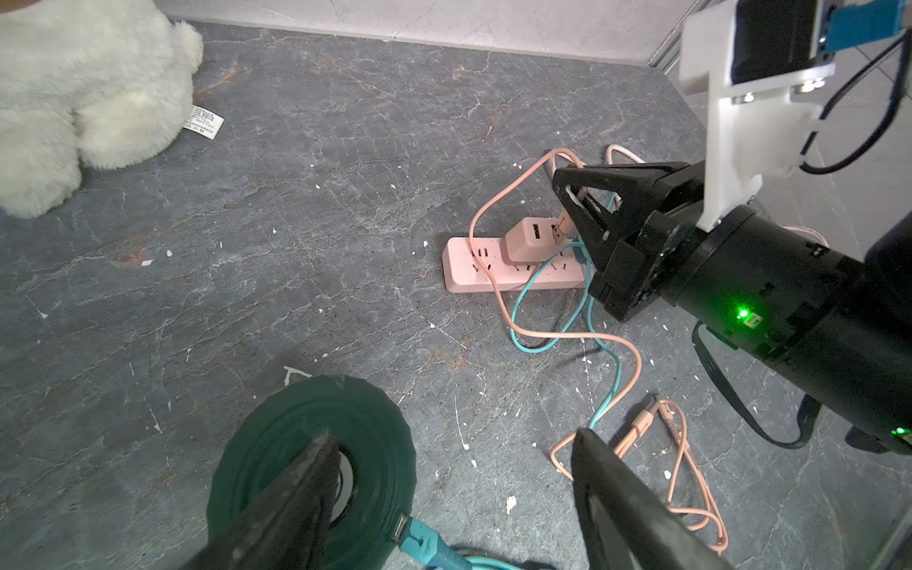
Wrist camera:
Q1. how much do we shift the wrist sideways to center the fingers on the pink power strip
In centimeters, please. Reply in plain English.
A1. Around 11.1 centimetres right.

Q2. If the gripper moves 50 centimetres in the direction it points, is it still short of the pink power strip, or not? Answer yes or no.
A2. no

